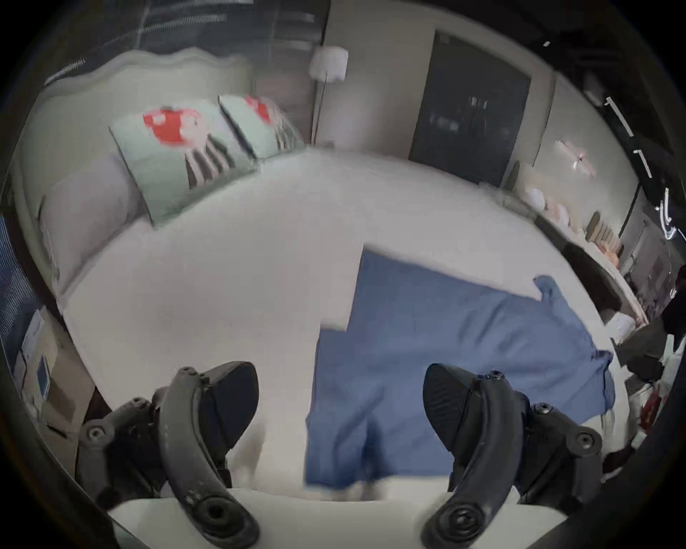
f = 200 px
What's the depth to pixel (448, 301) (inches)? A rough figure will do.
12in
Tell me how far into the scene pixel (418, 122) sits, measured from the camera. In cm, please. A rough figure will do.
203cm
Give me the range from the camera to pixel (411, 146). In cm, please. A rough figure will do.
227cm
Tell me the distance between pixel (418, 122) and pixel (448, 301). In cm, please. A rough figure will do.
276cm
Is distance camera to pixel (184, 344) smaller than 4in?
No
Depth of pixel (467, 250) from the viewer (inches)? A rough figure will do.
18in
